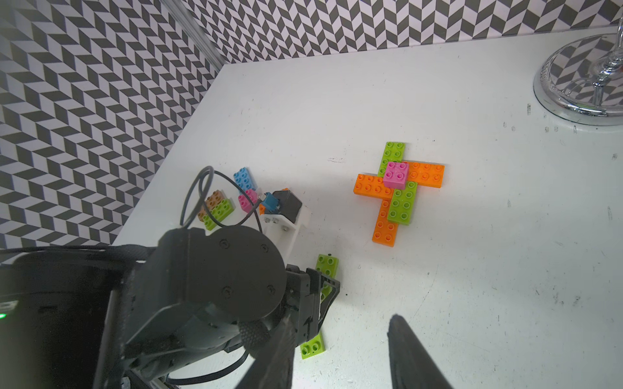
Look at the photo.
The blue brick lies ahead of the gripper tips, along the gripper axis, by 13.6 inches.
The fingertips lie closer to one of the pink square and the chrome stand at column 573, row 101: the pink square.
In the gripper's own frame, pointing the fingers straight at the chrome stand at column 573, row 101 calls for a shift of 12.6 inches right and 2.7 inches up.
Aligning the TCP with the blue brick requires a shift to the left.
